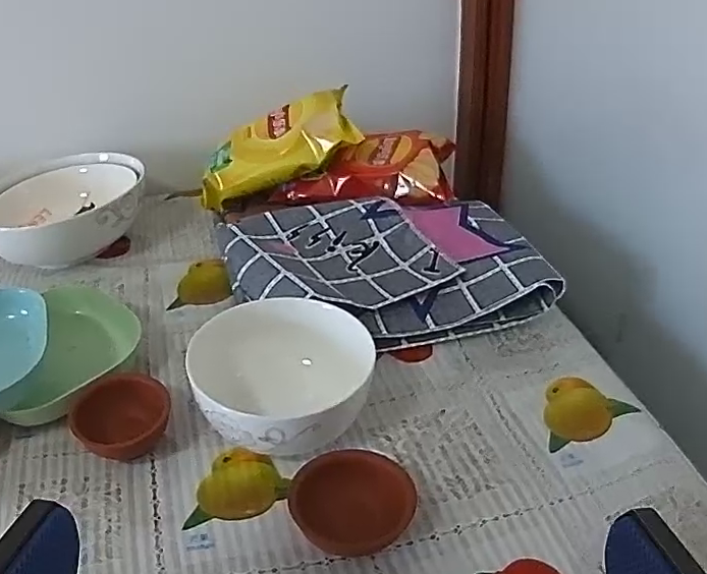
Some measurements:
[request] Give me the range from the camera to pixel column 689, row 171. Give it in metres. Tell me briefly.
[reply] From the lens, pixel column 689, row 171 is about 0.510 metres away.
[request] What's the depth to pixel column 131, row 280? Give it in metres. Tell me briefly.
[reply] In camera coordinates, pixel column 131, row 280 has a depth of 0.575 metres.
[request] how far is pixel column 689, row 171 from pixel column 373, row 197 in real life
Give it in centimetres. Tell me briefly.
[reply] The distance of pixel column 373, row 197 from pixel column 689, row 171 is about 30.5 centimetres.
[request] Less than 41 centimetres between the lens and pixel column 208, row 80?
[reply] no
